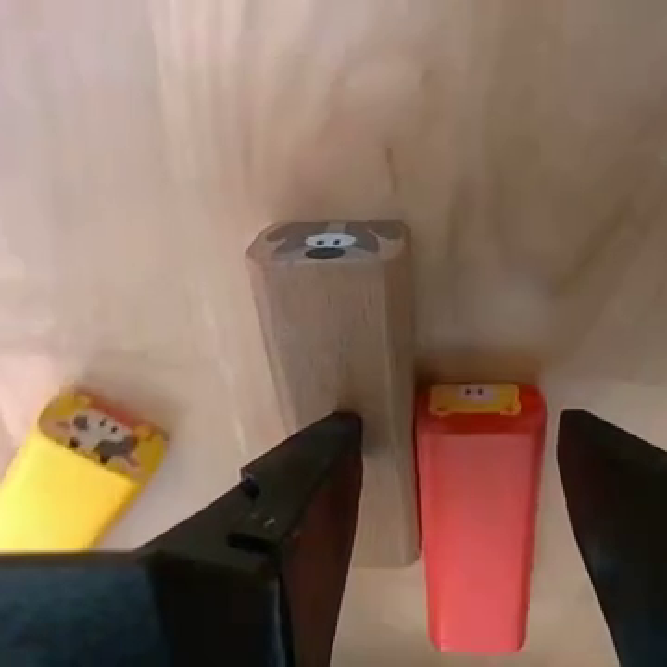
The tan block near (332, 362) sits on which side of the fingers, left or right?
Left
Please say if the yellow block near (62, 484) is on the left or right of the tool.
Left
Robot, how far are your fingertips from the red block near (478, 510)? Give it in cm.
1.7 cm
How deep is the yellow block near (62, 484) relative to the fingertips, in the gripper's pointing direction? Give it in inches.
0.3 in
